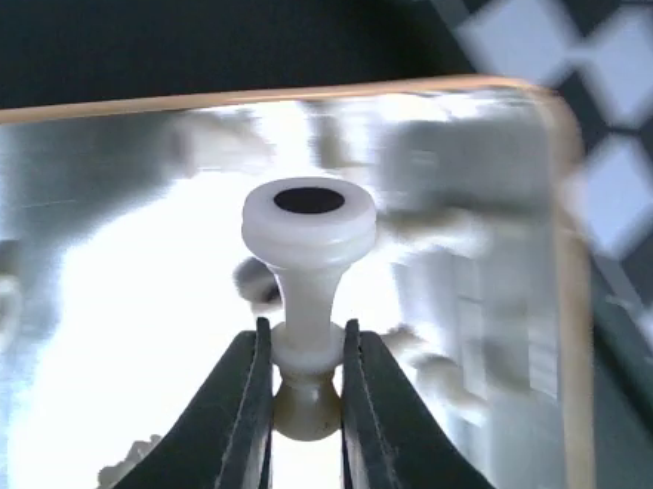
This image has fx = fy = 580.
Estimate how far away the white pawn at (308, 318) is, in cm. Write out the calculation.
Actual size ≈ 3.8 cm
Edges: (308, 178), (308, 440)
Size in pixels = 440 - 178 = 262 px
Depth = focal length * actual size / size in pixels = 580 * 3.8 / 262 = 8.4 cm
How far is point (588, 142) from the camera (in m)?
0.196
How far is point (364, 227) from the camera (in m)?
0.081
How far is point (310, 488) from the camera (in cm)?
17.7
